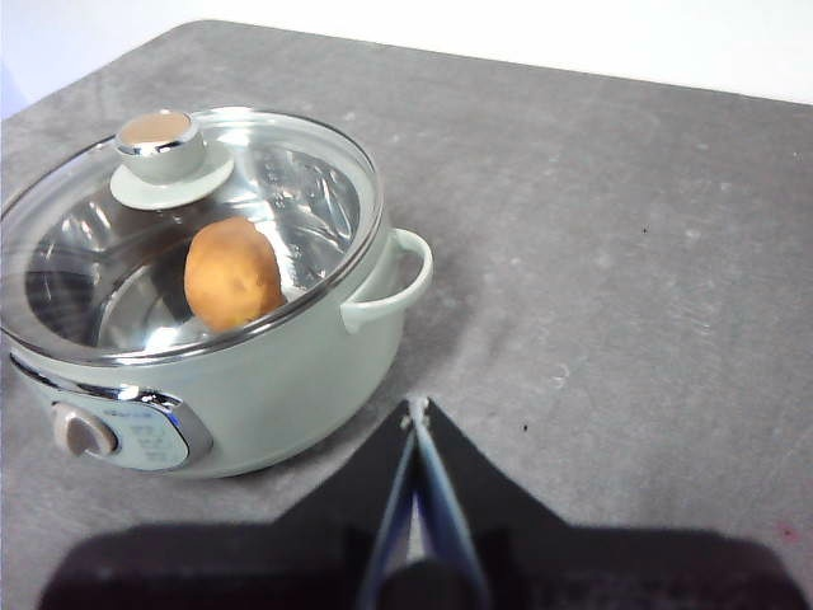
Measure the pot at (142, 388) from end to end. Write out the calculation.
Physical span ≈ 22.1 cm
Edges: (35, 393), (380, 190)
Apparent span = √((380 - 35)² + (393 - 190)²) = 400 px
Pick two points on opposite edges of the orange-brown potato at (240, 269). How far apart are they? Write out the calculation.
Physical span ≈ 6.0 cm
Edges: (185, 288), (275, 258)
Apparent span = √((275 - 185)² + (288 - 258)²) = 95 px
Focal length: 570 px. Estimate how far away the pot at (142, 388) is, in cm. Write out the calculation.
Distance = focal length · physical span / apparent span = 570 · 22.1 / 400 = 31.5 cm
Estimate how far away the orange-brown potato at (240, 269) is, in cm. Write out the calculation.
Distance = focal length · physical span / apparent span = 570 · 6.0 / 95 = 36.0 cm
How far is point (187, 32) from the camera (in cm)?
92.8
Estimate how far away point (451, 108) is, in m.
0.696
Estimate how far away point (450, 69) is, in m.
0.770
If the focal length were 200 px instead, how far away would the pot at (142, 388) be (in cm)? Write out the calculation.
Distance = focal length · physical span / apparent span = 200 · 22.1 / 400 = 11.1 cm
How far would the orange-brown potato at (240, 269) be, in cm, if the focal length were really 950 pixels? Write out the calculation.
Distance = focal length · physical span / apparent span = 950 · 6.0 / 95 = 60.0 cm
